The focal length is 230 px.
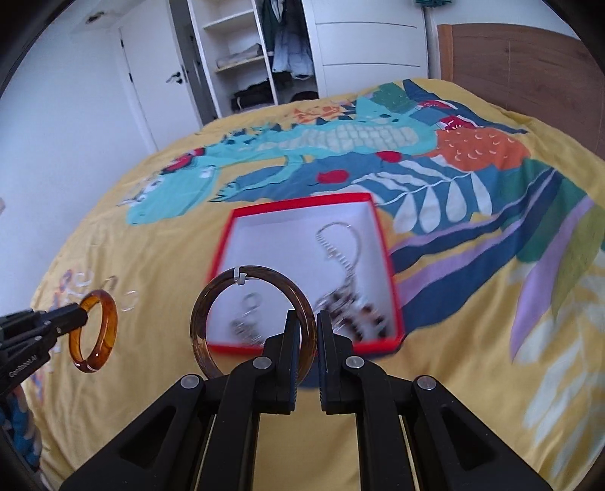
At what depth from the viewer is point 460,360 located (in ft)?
0.537

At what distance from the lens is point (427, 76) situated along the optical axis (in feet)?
3.340

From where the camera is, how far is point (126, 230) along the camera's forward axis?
0.461 metres

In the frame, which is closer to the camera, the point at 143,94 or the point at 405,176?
the point at 405,176

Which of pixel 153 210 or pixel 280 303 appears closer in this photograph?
pixel 280 303

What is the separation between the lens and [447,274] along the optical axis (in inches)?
9.23

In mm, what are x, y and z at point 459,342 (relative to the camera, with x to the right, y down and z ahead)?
(147, 82, 181)

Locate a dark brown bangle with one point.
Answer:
(223, 281)

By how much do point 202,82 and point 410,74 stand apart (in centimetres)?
156.7

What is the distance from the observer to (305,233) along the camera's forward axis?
12.81 inches

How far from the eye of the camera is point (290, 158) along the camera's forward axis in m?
0.507

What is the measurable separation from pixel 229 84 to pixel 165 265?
1631 mm

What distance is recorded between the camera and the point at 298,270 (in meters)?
0.290

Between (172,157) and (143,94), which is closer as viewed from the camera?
(172,157)

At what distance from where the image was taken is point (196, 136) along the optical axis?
36.95 inches

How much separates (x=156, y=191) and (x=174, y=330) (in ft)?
1.694

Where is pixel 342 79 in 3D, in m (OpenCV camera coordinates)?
(0.212, -1.083, 1.105)

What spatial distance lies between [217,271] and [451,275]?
0.927 feet

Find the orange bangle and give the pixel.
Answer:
(104, 332)
